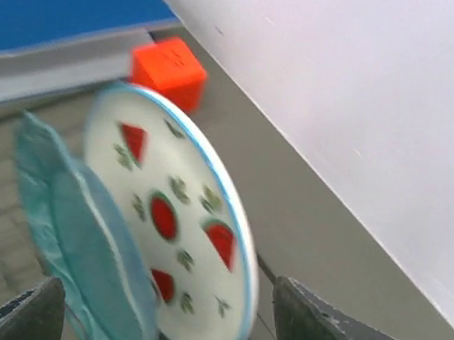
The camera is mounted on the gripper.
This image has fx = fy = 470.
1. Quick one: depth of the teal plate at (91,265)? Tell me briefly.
Approximately 32.5 cm.
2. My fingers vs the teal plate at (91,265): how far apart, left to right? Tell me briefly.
Just about 5.8 cm left.
